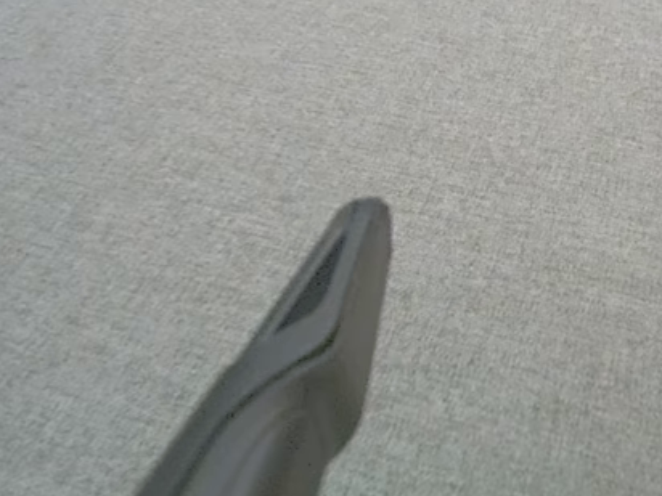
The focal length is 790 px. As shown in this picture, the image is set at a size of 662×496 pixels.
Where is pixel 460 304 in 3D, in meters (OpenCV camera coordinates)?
(0.030, 0.013, 0.185)

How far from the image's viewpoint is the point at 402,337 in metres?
0.181

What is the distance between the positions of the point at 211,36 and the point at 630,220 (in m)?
0.149

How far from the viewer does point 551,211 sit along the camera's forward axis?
201 mm

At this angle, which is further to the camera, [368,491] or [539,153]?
[539,153]

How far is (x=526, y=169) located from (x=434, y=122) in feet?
0.104

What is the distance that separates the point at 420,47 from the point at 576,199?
0.272ft

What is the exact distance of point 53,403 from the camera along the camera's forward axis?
0.594ft

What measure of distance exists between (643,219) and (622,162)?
2.2 cm

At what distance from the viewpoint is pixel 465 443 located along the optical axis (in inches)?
6.48

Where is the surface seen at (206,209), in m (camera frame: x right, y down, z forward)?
(-0.030, -0.010, 0.211)

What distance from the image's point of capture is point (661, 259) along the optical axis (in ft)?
0.616

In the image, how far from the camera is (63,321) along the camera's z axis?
193mm

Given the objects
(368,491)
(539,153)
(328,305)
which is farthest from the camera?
(539,153)

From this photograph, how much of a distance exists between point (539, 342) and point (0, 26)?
0.206 meters

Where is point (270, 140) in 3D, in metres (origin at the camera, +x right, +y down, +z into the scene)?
(-0.016, -0.030, 0.227)

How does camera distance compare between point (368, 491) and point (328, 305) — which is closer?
point (328, 305)

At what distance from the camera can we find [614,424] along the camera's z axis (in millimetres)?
162

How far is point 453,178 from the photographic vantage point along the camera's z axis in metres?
0.212

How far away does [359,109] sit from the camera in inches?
9.17

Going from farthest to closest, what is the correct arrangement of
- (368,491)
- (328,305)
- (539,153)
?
(539,153) > (368,491) > (328,305)

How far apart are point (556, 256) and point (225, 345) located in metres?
0.079
